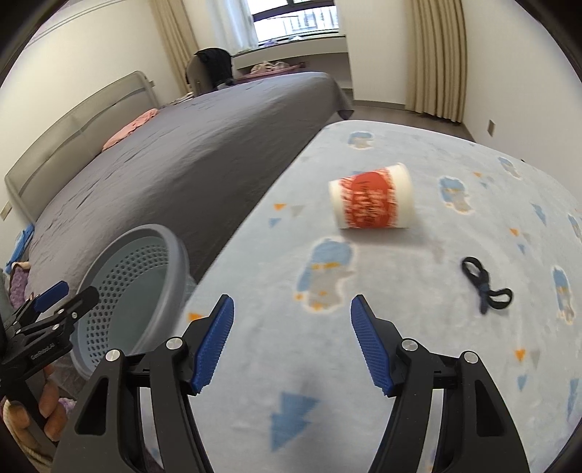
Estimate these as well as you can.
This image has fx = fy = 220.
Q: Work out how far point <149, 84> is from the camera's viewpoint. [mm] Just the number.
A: 1611
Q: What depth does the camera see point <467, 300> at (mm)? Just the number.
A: 165
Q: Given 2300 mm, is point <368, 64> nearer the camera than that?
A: Yes
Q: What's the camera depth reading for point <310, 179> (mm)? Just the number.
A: 322
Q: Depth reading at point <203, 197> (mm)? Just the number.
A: 544
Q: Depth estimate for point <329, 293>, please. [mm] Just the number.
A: 205
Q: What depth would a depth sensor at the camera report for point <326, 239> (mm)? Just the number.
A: 245
